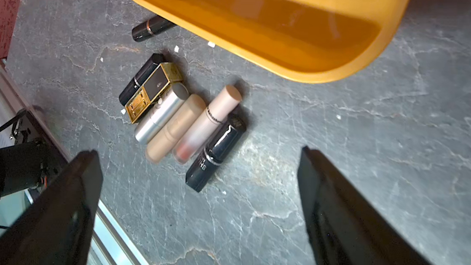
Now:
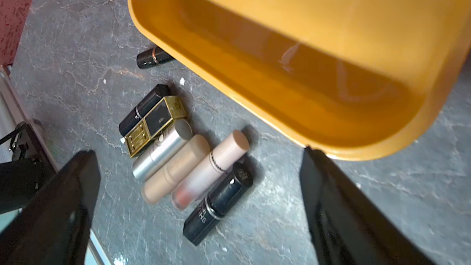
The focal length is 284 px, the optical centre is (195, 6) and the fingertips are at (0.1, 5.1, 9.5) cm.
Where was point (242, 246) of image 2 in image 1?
[239, 187]
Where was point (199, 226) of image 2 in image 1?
[199, 173]
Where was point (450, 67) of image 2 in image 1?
out of view
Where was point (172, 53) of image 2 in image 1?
[169, 17]
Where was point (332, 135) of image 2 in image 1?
[310, 67]
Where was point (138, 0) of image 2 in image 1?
out of view
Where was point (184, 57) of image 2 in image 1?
[180, 19]
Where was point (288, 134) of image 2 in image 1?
[274, 69]
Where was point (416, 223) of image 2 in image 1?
[388, 140]
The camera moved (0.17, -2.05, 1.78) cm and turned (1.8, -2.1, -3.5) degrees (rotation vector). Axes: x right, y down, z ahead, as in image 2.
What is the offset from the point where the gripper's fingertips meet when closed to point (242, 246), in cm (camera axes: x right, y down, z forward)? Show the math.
Match in image 1: (239, 187)
Lens distortion: small
Corrected for the turn = (239, 187) rotated by (-1.8, 2.1, 3.5) degrees = (239, 204)
Parallax in y = 204 - 246 = -42 px
Pixels from centre = 204 - 6 = 198 px
Depth = (focal length * move down - pixels from centre * move ahead) / parallax = (284 * (-2.05) - 198 * 1.78) / (-42) = (-582.2 - 352.44) / (-42) = -934.64 / (-42) = 22.3 cm
Right of the camera: about 3.7 cm
Down from the camera: about 17.7 cm
Offset = (right, down, depth) - fingertips = (3.7, 17.7, 22.3) - (0.1, 5.1, 9.5) = (3.6, 12.6, 12.8) cm
Between the fingers? no
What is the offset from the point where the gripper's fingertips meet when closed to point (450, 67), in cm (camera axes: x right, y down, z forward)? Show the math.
Match in image 1: out of view, so can't triangulate
Depth by eye: about 12.0 cm
Right of the camera: about 10.8 cm
Down from the camera: about 2.4 cm
Offset = (right, down, depth) - fingertips = (10.8, 2.4, 12.0) - (0.1, 5.1, 9.5) = (10.7, -2.7, 2.5) cm
Between the fingers? no
